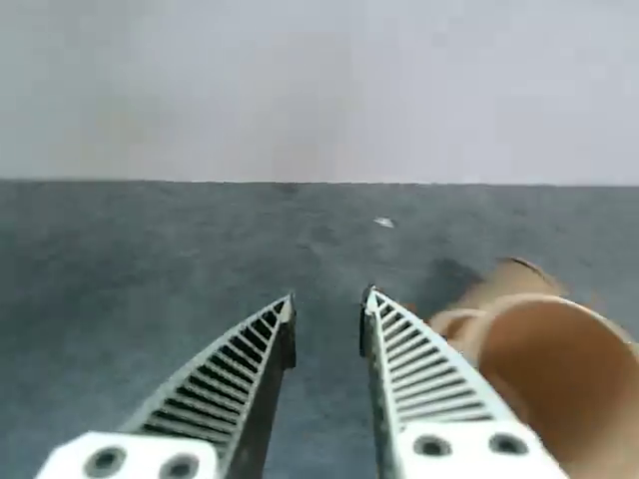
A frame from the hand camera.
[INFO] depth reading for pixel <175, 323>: 376 mm.
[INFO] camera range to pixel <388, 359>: 101 mm.
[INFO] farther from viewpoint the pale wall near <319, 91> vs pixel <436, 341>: The pale wall near <319, 91>.
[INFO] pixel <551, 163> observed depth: 441 mm.
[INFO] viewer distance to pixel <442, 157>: 434 mm.
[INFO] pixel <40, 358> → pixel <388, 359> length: 354 mm.
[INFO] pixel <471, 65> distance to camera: 349 mm.
